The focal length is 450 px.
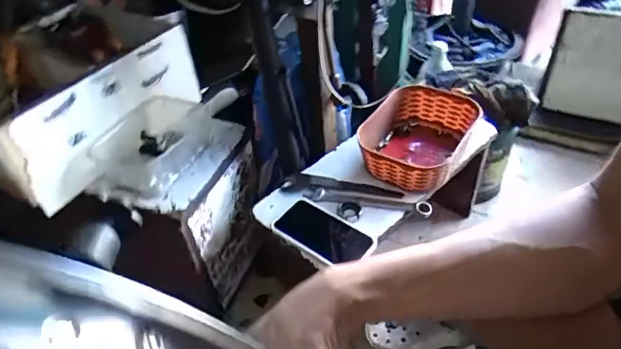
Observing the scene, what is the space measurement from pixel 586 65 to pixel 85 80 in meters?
1.031

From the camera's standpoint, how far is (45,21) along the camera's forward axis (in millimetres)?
803

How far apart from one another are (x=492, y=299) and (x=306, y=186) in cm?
46.1

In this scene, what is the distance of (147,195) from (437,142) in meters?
0.508

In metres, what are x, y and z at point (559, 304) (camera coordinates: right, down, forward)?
(0.179, 0.093, 0.320)

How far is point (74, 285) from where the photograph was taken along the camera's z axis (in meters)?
0.174

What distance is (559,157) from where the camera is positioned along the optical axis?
1.061 m

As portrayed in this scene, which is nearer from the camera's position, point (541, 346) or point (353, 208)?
point (541, 346)

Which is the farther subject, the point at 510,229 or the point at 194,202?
the point at 194,202

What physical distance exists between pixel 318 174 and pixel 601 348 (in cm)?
50.9

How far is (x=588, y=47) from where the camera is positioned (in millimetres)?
1001

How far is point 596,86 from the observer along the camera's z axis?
3.388 ft

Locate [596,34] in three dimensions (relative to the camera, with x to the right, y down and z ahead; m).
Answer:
(0.632, -0.308, 0.985)

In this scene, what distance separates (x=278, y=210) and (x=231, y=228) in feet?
0.369

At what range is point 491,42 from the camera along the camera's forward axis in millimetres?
1312

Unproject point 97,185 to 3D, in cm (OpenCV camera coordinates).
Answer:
(-32.8, 1.7, 68.6)

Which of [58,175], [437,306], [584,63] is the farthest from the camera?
[584,63]

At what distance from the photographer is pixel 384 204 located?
715mm

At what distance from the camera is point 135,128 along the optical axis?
2.298ft

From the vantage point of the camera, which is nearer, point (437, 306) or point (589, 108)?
point (437, 306)

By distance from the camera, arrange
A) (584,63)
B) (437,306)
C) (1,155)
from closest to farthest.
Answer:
(437,306) < (1,155) < (584,63)

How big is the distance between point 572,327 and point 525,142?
832 millimetres

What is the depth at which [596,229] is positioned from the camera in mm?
308
